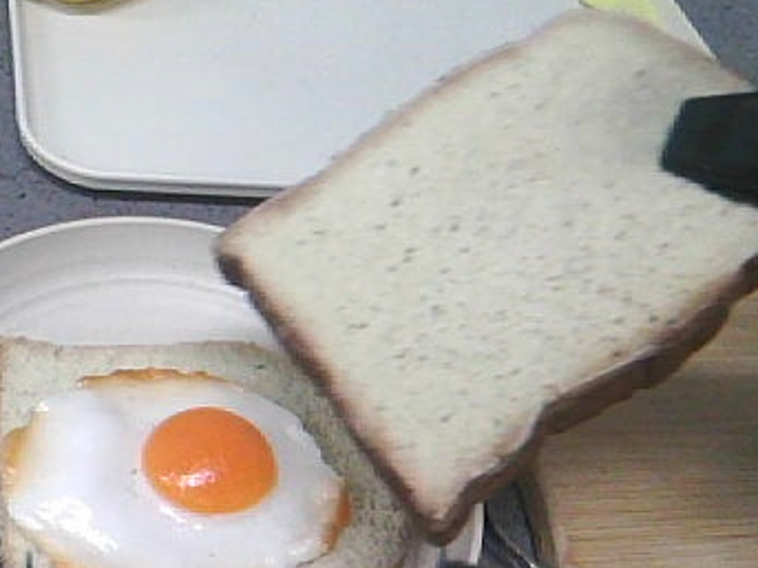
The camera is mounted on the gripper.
Is the plate at (277,34) a place that the bread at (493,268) reaches by moving closer to the camera or farther from the camera? Return JSON.

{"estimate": "farther"}

To reach the bread, which way would the plate at (277,34) need to slide across the image, right or left? Return JSON.

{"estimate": "right"}

From the plate at (277,34), which vertical direction in the image leads to the bread? Say up or down. Return JSON.

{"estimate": "down"}

The bread wider than 0.14 m? Return JSON.

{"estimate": false}

